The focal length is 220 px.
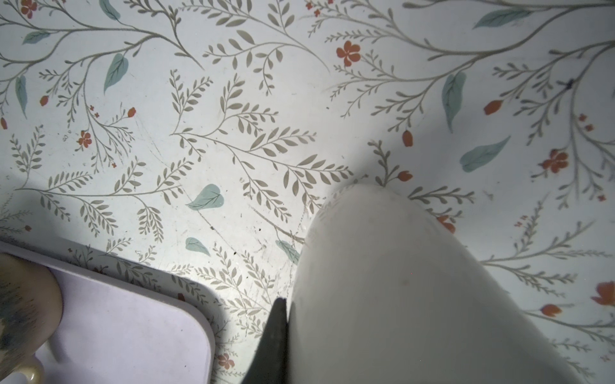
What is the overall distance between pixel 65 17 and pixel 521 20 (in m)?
0.32

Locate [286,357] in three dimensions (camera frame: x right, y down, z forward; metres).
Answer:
(-0.003, 0.051, 0.068)

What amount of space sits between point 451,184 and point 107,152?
0.870ft

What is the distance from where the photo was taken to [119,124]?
6.89 inches

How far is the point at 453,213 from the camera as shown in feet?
0.47

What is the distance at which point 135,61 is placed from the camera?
16.6 cm

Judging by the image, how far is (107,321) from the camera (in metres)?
0.20

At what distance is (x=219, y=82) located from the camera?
159mm

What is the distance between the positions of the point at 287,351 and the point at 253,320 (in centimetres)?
13.1

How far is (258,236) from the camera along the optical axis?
0.17 m

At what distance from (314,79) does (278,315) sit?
0.441 ft

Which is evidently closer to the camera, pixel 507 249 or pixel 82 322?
pixel 507 249

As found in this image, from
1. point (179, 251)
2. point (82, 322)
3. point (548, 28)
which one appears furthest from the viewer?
point (82, 322)

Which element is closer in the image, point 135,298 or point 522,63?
point 522,63

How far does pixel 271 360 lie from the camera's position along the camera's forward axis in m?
0.06

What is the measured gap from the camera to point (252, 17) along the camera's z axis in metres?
0.15

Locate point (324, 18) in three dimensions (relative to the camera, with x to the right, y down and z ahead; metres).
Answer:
(0.019, -0.105, 0.143)

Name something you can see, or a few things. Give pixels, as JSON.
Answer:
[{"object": "white mug", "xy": [383, 282]}]
